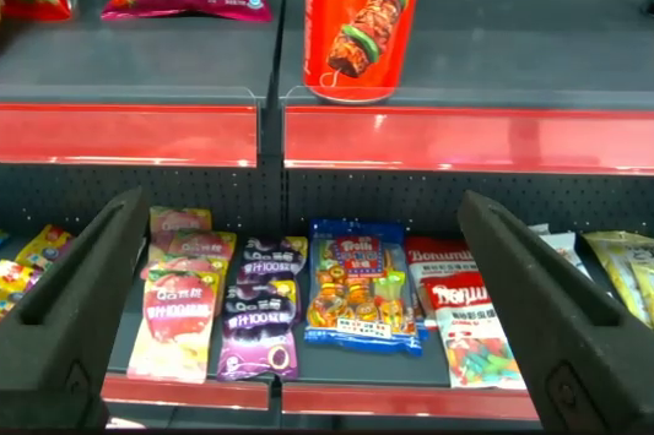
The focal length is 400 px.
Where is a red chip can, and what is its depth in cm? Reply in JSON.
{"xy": [358, 23], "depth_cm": 22.4}
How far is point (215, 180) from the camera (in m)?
0.671
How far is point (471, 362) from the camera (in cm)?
54.3
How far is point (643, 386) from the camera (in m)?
0.065
